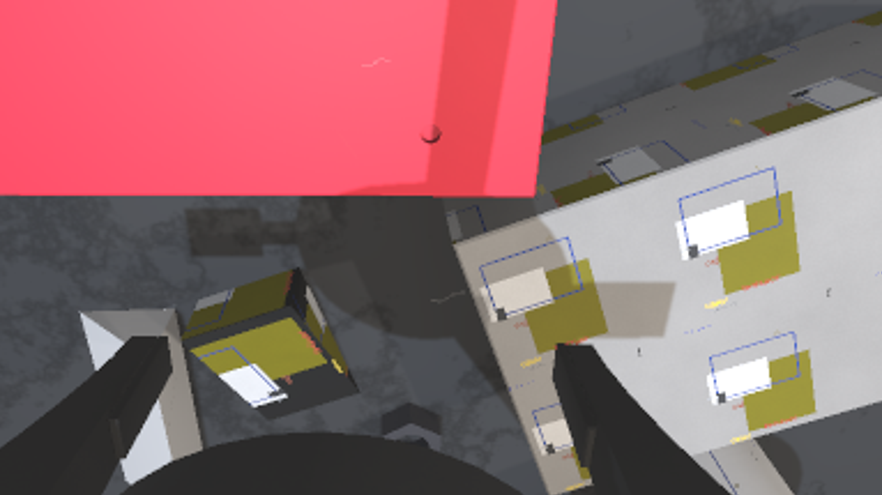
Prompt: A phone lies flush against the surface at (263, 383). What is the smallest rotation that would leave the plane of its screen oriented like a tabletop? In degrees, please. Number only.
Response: 23

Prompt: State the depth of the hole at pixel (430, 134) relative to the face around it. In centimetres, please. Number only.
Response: 0.3

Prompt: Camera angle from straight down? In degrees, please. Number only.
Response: 28

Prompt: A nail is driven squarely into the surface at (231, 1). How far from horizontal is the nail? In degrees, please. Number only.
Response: 90

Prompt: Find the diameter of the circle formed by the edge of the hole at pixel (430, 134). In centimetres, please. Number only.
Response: 0.5

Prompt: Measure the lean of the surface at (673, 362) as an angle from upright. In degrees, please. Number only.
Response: 90

